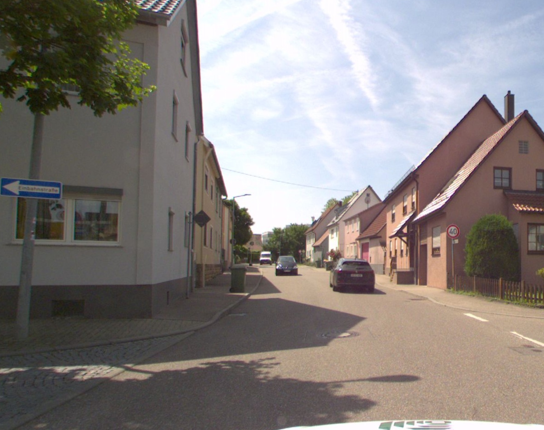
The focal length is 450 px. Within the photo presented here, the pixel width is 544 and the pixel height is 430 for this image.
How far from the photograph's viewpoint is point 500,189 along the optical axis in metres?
18.2

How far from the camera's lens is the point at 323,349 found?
7.25m

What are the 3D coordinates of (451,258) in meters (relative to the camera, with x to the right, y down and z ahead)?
(7.76, 1.79, 18.05)

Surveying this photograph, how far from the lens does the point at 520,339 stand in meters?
7.33

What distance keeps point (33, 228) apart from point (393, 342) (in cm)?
807

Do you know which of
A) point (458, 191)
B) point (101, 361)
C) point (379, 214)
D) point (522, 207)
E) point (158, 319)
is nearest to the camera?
point (101, 361)

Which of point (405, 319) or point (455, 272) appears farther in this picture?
point (455, 272)

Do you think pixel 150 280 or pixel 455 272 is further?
pixel 455 272

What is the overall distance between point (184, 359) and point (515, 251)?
1367cm

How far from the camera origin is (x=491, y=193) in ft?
59.8

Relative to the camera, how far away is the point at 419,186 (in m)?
23.6

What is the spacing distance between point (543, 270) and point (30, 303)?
14294 millimetres

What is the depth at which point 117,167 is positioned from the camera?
11.4 m

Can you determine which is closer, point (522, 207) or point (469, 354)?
point (469, 354)

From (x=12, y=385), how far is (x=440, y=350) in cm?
559

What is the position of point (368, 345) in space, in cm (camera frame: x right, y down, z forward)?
(161, 215, 724)

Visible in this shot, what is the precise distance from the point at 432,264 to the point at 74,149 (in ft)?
49.7

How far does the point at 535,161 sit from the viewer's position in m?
18.2

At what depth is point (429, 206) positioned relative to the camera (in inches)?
865

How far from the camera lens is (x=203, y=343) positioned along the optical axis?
28.1 feet

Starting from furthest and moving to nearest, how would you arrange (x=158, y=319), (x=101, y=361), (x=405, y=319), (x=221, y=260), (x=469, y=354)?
(x=221, y=260) → (x=158, y=319) → (x=405, y=319) → (x=101, y=361) → (x=469, y=354)

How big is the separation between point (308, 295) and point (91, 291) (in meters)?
8.62

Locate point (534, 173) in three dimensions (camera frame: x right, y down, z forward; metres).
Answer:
(11.89, -2.04, 18.19)
